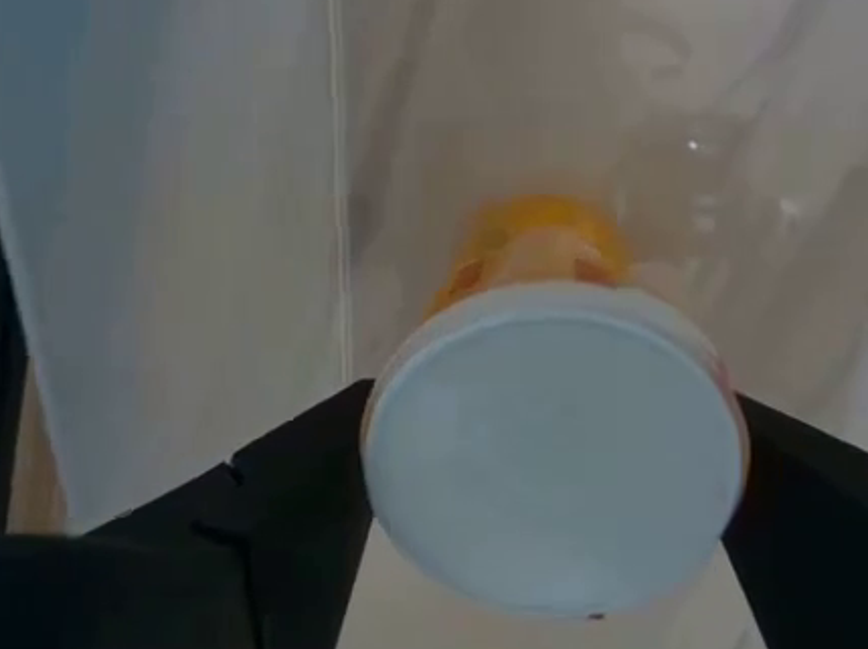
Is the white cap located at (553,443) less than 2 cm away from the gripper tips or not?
no
